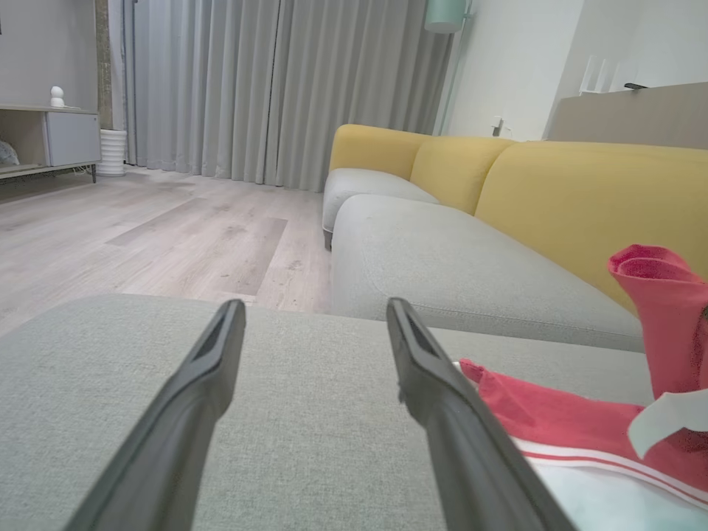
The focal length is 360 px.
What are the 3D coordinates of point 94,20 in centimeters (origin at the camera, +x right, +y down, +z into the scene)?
(-196.8, -188.5, 253.0)

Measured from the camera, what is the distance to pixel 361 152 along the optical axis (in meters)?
2.782

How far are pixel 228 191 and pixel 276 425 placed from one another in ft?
9.709

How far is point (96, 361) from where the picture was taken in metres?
0.279

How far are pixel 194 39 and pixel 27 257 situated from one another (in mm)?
2787

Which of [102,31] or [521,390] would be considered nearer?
[521,390]

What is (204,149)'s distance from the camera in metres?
3.412

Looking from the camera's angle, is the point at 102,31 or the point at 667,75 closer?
the point at 667,75

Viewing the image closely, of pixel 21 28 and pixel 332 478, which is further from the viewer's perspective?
pixel 21 28

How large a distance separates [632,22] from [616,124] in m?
0.672

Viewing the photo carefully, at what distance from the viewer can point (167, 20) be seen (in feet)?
9.992

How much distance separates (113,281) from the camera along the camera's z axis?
3.774 ft

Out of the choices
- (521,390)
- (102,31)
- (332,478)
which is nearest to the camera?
(332,478)

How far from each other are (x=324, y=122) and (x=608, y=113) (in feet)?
8.173

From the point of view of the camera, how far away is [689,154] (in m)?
0.823

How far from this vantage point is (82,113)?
2.158 meters

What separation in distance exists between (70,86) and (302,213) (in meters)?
2.002

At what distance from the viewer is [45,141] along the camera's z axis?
1.899m

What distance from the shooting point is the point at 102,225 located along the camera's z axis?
1646 millimetres

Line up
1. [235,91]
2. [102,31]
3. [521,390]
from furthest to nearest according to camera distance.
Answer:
[235,91] → [102,31] → [521,390]

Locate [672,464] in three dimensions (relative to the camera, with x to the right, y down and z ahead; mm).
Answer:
(204, 128, 237)

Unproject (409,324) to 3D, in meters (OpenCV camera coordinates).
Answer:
(0.014, 0.015, 0.095)

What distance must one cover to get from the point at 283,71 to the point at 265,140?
626mm
